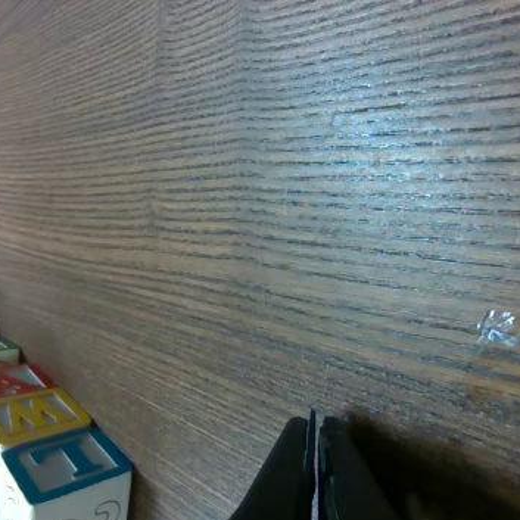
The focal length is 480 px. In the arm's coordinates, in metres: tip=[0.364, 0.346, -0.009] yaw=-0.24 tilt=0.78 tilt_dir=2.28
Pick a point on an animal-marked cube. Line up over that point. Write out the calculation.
Animal-marked cube: at (65, 473)
Going straight down, the gripper lands at: (333, 432)
Error right in the picture ≈ -0.090 m
Error up in the picture ≈ -0.029 m
Picture right, in the arm's axes = (cos(yaw), sin(yaw)) = (cos(-0.24), sin(-0.24)) = (0.971, -0.238)
Picture up, in the arm's axes = (-sin(yaw), cos(yaw)) = (0.238, 0.971)
Move = error right · picture right + error up · picture up = -0.090 · (0.971, -0.238) + (-0.029) · (0.238, 0.971) = (-0.094, -0.007) m
Goal = tip + move = (0.364, 0.346) + (-0.094, -0.007) = (0.270, 0.339) m
Length of the move = √((-0.094)² + (-0.007)²) = 0.094 m
Lined up before the move (within 0.02 m)? 0.094 ≥ 0.02, so no
